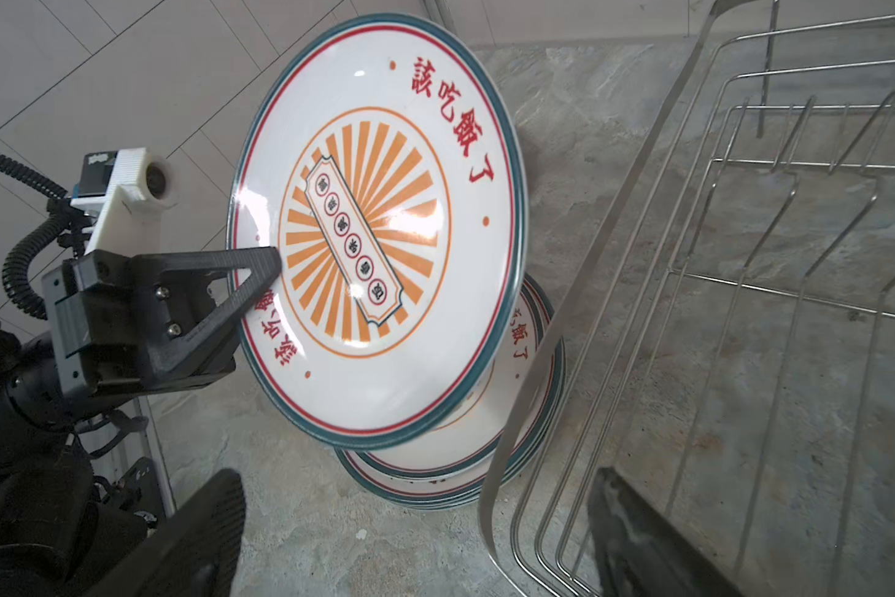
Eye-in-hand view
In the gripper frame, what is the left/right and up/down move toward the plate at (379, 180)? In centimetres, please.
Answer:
left 1.0 cm and up 3.0 cm
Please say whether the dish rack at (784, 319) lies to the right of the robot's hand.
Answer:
yep
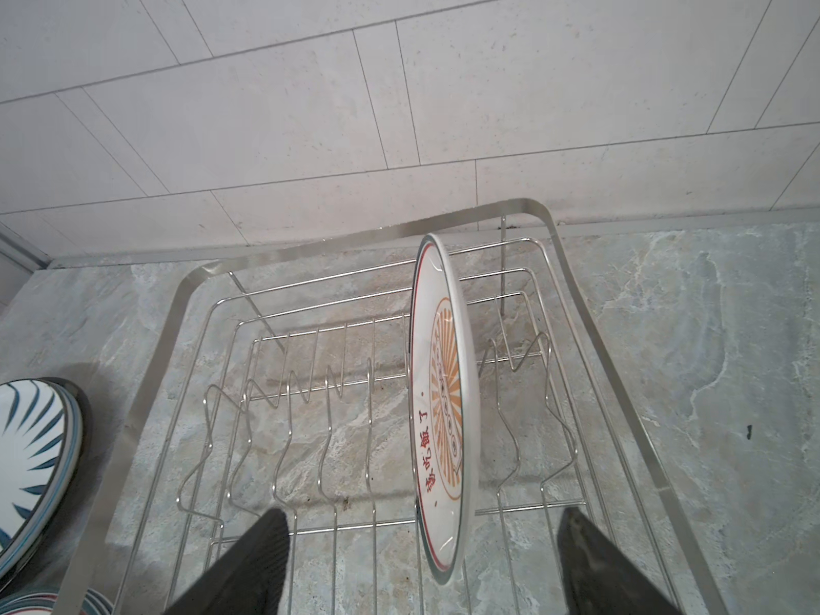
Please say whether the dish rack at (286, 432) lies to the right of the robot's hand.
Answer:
nope
